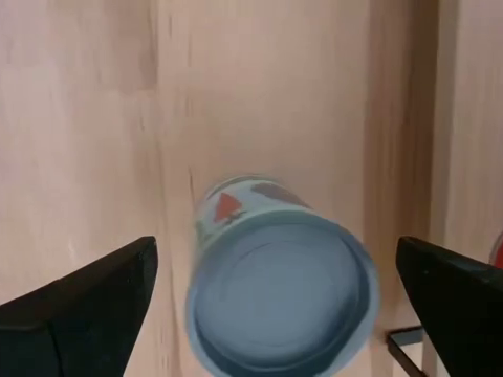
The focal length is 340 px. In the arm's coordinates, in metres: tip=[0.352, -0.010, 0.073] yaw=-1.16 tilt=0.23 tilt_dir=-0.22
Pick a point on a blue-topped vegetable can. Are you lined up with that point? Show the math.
Blue-topped vegetable can: pixel (279, 288)
Going straight down, the gripper lands at: (283, 248)
Offset right in the image ≈ -0.002 m
Offset up in the image ≈ -0.012 m
Image right, in the arm's axes = (cos(yaw), sin(yaw)) = (cos(-1.16), sin(-1.16)) = (0.399, -0.917)
Image up, in the arm's axes = (-sin(yaw), cos(yaw)) = (0.917, 0.399)
Move = offset right × image right + offset up × image up = -0.002 × (0.399, -0.917) + (-0.012) × (0.917, 0.399) = (-0.012, -0.003) m
Goal = tip + move = (0.352, -0.010) + (-0.012, -0.003) = (0.340, -0.013) m
Length of the move = √((-0.012)² + (-0.003)²) = 0.012 m
Lined up (within 0.02 m)? 0.012 < 0.02, so yes
